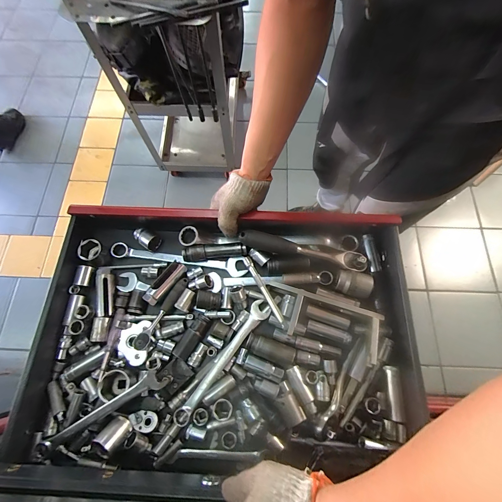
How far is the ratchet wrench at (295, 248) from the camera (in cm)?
48.0
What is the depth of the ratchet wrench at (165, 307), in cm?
45.5
